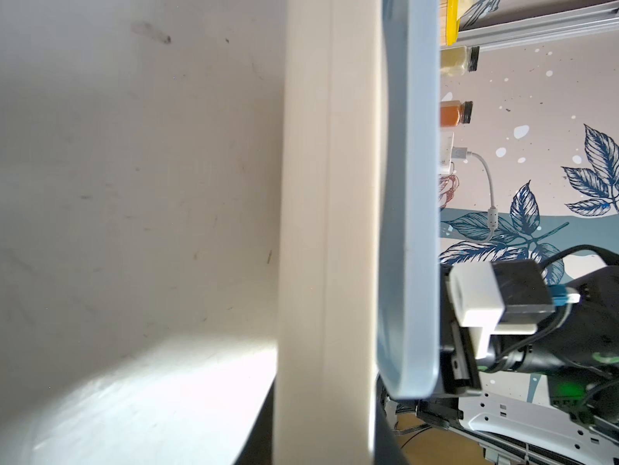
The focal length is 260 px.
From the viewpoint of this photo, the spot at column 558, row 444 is 38.2 centimeters away.
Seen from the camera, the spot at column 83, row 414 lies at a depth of 8.2 centimeters.
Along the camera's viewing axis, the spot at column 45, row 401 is 7.3 centimeters out.
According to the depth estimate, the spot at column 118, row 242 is 8.4 centimeters from the camera.
